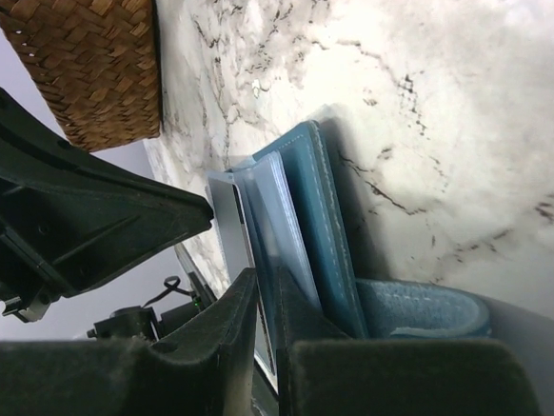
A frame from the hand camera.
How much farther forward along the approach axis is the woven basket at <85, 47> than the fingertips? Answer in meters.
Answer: Something like 0.146 meters.
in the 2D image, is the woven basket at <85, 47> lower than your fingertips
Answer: No.
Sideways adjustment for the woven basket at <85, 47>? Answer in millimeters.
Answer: 111 millimeters left to line up with the woven basket at <85, 47>.
